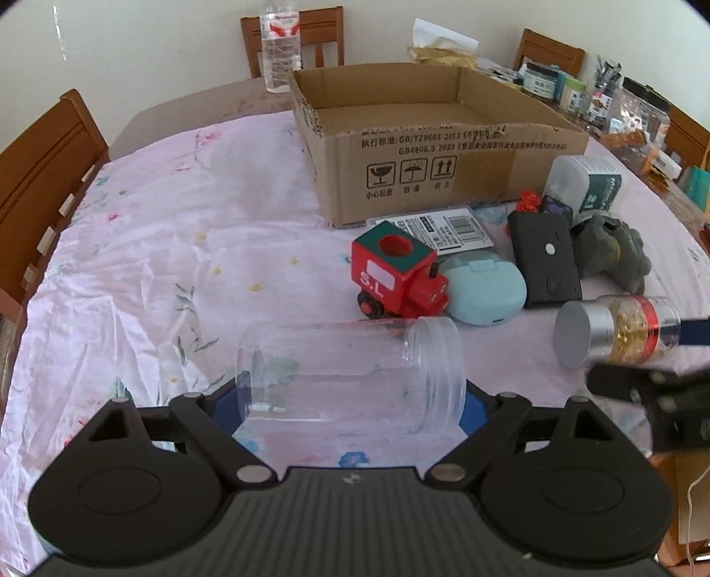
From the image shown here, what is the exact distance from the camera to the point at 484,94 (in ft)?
1.141

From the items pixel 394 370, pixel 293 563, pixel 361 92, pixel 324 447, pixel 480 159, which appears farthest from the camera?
pixel 361 92

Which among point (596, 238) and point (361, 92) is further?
point (361, 92)

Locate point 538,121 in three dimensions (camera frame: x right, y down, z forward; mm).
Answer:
(201, -190, 276)

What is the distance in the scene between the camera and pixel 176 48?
83.5cm

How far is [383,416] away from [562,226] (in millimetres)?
188

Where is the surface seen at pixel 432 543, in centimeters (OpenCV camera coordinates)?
(1.3, 3.9, 4.0)

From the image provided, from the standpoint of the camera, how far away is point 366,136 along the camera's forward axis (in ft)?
0.604

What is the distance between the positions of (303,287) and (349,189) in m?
0.072

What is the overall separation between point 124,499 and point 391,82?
469mm

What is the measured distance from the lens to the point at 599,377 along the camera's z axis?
0.123m

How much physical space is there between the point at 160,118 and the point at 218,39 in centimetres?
76.7

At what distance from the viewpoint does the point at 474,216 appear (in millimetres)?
236

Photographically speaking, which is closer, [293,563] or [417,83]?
[293,563]

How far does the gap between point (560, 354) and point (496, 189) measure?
0.477 feet

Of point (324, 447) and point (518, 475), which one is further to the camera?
point (324, 447)

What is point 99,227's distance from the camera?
0.256m

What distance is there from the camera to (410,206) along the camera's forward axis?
23.9 centimetres

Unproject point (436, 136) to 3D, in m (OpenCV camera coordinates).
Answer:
(0.057, -0.107, 0.195)

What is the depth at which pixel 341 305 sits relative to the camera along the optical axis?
0.650 feet

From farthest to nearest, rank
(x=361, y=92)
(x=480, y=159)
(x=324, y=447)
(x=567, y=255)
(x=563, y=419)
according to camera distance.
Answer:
(x=361, y=92) > (x=480, y=159) > (x=567, y=255) > (x=324, y=447) > (x=563, y=419)

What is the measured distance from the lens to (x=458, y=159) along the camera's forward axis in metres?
0.214

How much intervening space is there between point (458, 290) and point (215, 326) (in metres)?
0.144
